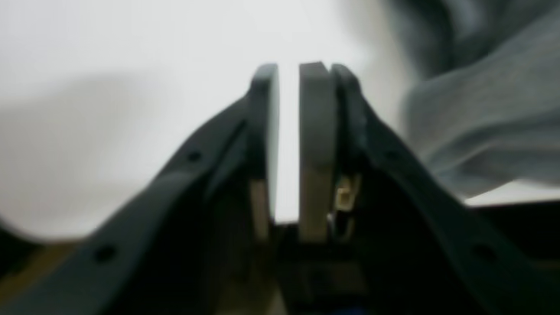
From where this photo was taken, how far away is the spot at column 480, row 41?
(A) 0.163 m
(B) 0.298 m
A
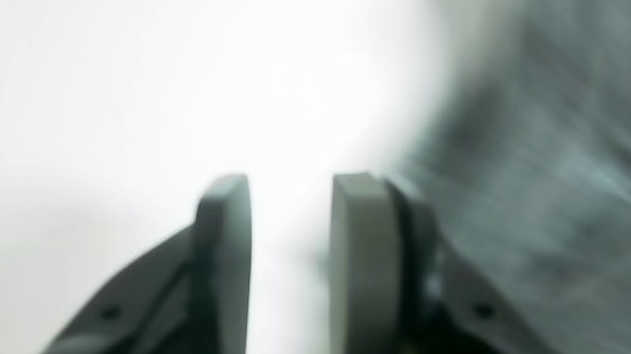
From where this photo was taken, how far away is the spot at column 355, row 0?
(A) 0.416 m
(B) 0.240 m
B
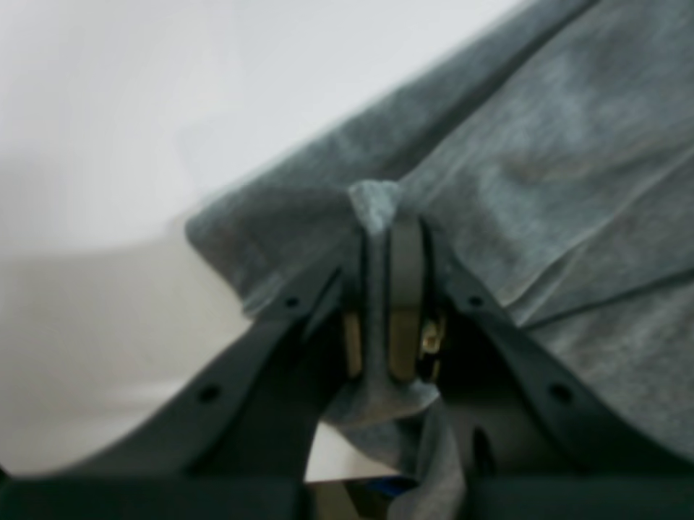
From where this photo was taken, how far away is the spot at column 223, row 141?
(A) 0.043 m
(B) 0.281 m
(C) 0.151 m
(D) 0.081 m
C
